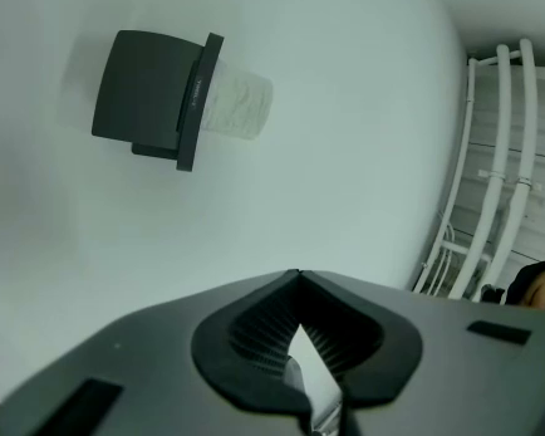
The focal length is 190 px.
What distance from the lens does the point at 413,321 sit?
54 millimetres

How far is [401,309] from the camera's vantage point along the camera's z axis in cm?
6.2

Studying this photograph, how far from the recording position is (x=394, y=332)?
0.052m

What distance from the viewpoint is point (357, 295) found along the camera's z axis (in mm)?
78

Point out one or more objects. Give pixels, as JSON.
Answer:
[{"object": "holder", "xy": [146, 98]}, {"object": "roll", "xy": [237, 103]}]

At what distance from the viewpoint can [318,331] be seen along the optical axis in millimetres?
99

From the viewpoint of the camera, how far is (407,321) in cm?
5.5
